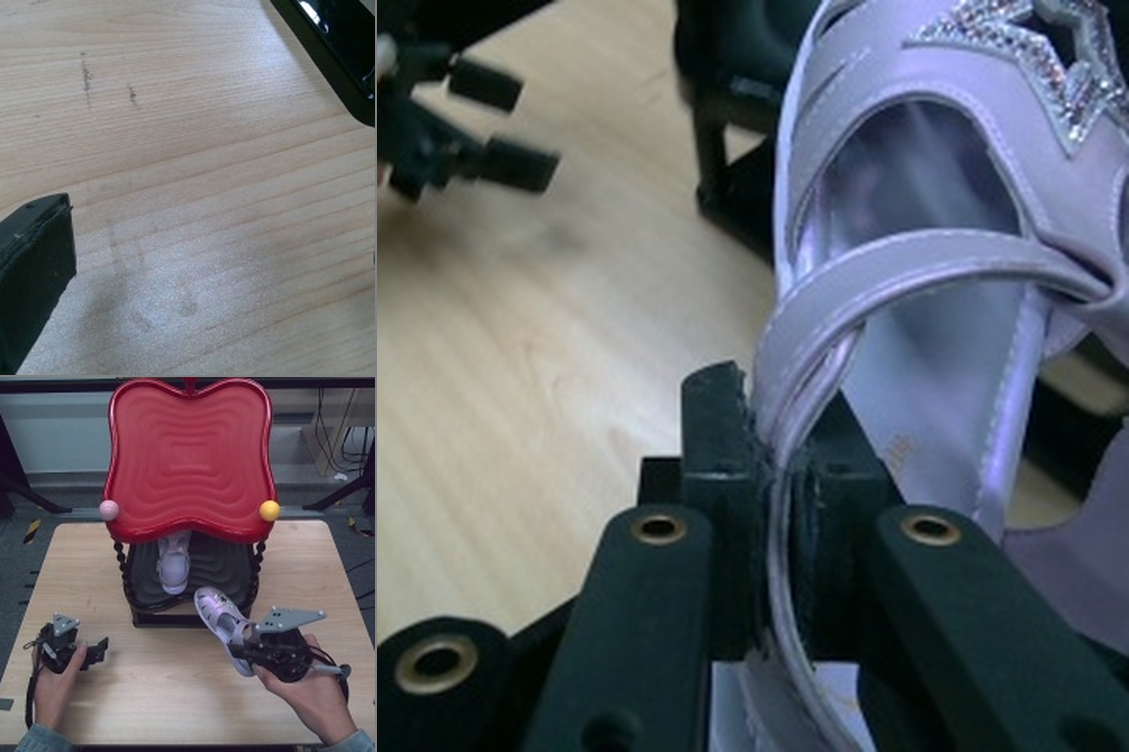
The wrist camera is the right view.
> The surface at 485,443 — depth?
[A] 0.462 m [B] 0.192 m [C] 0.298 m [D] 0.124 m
C
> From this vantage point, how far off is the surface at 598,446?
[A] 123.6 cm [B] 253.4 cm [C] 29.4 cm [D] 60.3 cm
C
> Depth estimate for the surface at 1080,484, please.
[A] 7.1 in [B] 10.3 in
B
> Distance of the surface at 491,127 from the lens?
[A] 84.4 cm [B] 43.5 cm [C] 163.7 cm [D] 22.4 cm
B
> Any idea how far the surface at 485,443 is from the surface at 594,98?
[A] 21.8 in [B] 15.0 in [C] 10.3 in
C
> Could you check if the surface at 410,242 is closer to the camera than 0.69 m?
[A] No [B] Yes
B
